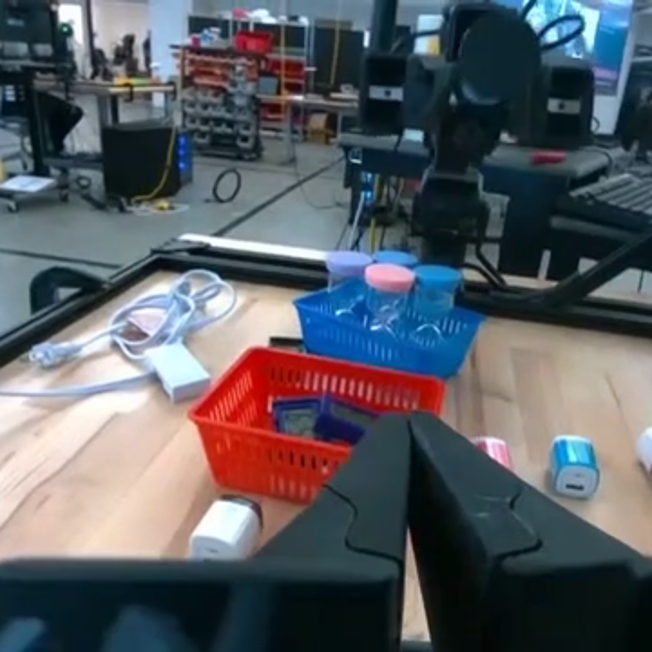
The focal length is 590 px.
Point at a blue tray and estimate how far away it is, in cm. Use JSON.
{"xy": [337, 337], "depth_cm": 53.7}
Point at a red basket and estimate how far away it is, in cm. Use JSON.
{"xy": [265, 462], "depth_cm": 36.5}
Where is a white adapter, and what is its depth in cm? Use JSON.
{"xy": [169, 361], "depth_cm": 50.7}
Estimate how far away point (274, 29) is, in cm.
485.7
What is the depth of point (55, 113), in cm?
418.6
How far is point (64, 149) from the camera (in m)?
4.661
